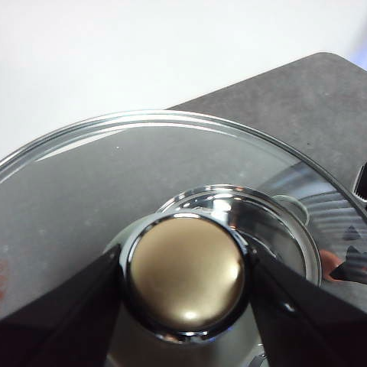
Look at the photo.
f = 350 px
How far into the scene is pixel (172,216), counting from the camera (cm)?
It's roughly 11.6 cm from the lens.
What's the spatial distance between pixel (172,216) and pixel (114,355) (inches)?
About 2.0 in apart.
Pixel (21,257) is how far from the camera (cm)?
It's about 20.8 cm away.
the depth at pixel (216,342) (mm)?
Somewhere near 118 mm.
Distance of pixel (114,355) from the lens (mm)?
That's 118 mm.
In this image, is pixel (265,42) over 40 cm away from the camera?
yes
